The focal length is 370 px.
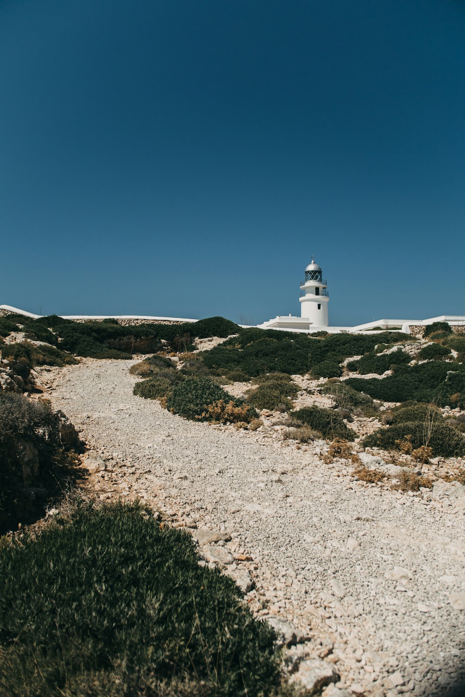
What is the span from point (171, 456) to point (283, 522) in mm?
3017

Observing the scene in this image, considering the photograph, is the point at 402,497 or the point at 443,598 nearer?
the point at 443,598

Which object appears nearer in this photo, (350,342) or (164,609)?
(164,609)

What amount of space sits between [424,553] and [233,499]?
2752mm

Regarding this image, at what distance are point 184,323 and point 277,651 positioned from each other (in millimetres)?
30772

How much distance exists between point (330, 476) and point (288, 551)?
9.41ft

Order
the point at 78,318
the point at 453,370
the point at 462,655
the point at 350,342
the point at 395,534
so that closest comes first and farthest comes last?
the point at 462,655 → the point at 395,534 → the point at 453,370 → the point at 350,342 → the point at 78,318

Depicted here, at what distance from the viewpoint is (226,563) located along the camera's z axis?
4281mm

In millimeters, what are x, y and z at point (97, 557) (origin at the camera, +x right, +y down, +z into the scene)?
(-1265, 1952, 3486)

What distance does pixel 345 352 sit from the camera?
23.7m

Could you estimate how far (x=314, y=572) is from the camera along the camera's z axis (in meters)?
4.31

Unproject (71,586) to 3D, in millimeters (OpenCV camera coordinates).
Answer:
(-1357, 2005, 3141)

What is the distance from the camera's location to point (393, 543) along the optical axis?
4.99 metres

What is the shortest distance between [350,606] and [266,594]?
2.80 ft

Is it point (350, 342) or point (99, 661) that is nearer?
point (99, 661)

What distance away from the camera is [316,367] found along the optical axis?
1961 centimetres

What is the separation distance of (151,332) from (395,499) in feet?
79.0

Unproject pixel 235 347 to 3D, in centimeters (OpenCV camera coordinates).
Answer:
(24, -5, 2745)

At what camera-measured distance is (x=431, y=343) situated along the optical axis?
22.6 meters

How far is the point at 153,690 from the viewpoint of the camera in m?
2.50

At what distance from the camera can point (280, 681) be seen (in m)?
2.83

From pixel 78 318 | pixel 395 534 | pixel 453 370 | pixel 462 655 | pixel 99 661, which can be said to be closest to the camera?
pixel 99 661

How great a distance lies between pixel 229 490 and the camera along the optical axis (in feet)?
20.9
